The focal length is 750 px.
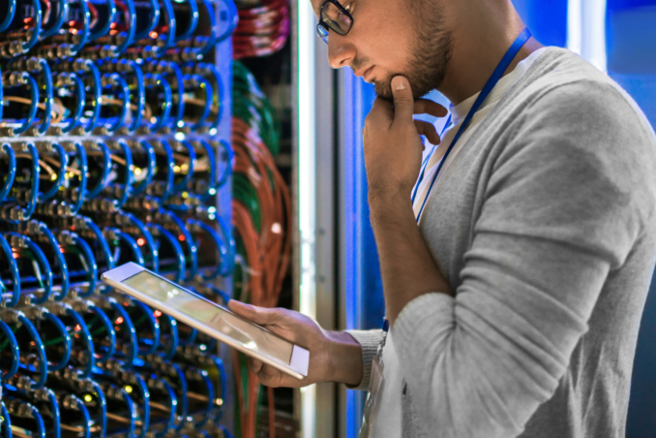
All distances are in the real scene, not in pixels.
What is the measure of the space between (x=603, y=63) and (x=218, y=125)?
41.1 inches

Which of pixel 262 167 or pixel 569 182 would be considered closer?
pixel 569 182

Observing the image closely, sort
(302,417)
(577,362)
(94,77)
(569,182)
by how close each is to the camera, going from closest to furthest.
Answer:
1. (569,182)
2. (577,362)
3. (94,77)
4. (302,417)

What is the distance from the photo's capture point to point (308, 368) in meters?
1.26

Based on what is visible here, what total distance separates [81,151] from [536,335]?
4.41 feet

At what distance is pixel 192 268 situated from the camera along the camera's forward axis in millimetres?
2100

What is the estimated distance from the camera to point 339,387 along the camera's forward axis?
7.28ft

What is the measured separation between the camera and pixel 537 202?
84 cm

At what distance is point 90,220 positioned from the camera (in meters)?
1.91

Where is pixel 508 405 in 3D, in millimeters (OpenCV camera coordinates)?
(199, 205, 859)

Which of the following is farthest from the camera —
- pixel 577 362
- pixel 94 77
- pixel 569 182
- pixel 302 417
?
pixel 302 417

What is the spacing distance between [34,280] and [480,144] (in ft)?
4.54

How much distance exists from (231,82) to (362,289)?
0.77 m

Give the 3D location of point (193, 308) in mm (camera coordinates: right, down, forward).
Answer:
(-209, 139, 1161)

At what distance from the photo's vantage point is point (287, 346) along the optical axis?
123 cm

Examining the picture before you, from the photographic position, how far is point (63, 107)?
199 cm

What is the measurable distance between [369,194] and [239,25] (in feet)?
4.87

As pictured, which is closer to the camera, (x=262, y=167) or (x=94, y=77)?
(x=94, y=77)

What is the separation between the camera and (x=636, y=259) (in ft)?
3.24

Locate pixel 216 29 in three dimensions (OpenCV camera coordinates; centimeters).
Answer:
(-32, -55, 212)

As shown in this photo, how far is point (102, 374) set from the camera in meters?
2.17

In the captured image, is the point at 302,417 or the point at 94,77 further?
the point at 302,417

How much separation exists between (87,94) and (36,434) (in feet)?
2.99
